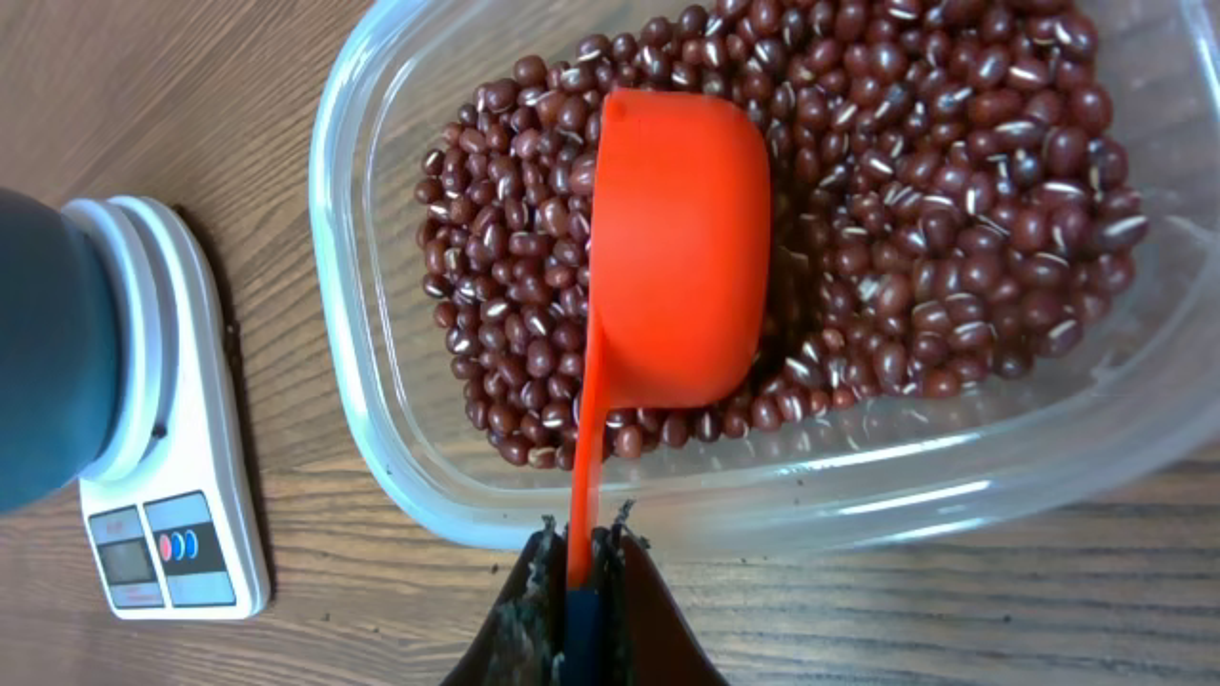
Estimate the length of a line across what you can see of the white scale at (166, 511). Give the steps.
Physical size ~ 20.8 cm
Opposite edges: (113, 199), (188, 617)
Size in pixels = sqrt((188 - 113)**2 + (617 - 199)**2) = 425 px
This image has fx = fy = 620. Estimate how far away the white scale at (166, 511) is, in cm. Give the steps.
Depth = focal length * physical size / size in pixels = 620 * 20.8 / 425 = 30.3 cm
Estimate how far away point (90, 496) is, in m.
0.344
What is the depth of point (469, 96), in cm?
14.5
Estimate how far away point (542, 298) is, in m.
0.139
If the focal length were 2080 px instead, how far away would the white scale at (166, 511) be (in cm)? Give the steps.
Depth = focal length * physical size / size in pixels = 2080 * 20.8 / 425 = 101.8 cm
